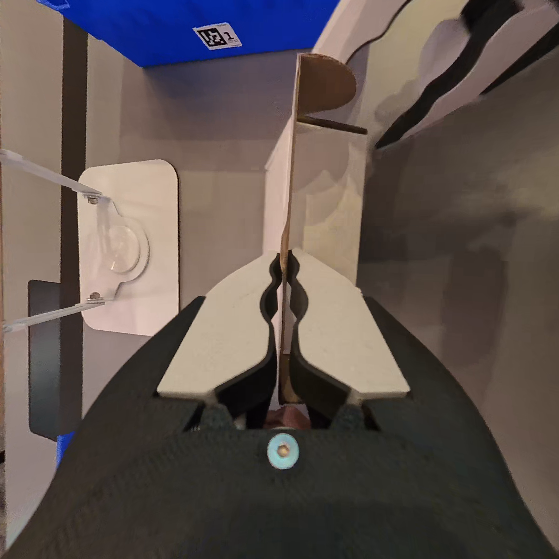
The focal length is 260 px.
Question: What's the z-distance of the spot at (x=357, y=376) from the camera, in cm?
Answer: 6.7 centimetres

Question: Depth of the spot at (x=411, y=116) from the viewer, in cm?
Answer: 16.6 centimetres

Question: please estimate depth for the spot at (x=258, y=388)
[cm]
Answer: 7.1 centimetres

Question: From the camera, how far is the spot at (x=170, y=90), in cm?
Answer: 31.3 centimetres

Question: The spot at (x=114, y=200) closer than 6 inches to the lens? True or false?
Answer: false

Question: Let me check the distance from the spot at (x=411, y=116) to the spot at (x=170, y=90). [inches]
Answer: 11.6 inches

